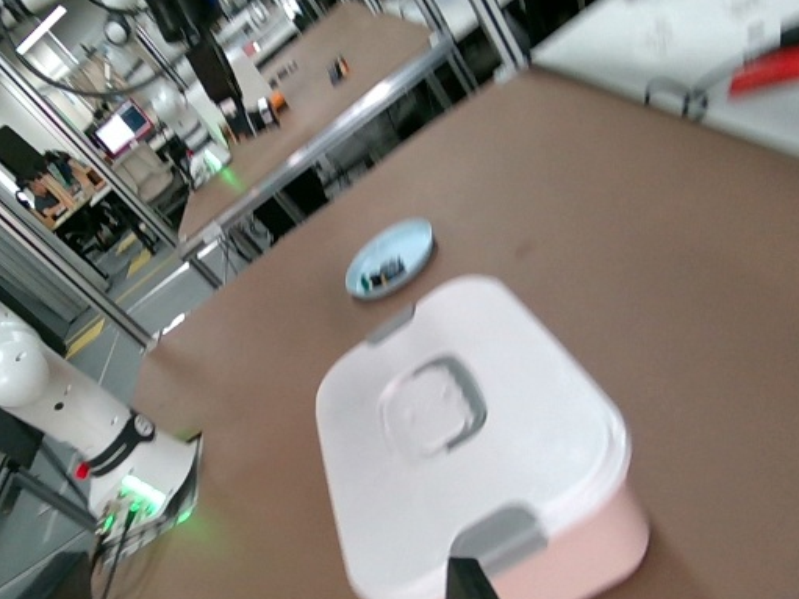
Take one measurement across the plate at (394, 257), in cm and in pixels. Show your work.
Real size ≈ 18.7 cm
Edge pixels: (347, 291), (432, 230)
Apparent size = √((432 − 347)² + (291 − 230)²) = 105 px
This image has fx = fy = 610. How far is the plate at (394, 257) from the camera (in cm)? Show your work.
Depth = focal length × real size / apparent size = 610 × 18.7 / 105 = 108.6 cm
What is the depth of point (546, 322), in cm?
75.8
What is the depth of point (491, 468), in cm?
46.4
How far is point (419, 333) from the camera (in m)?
0.638
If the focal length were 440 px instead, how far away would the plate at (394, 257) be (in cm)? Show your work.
Depth = focal length × real size / apparent size = 440 × 18.7 / 105 = 78.4 cm
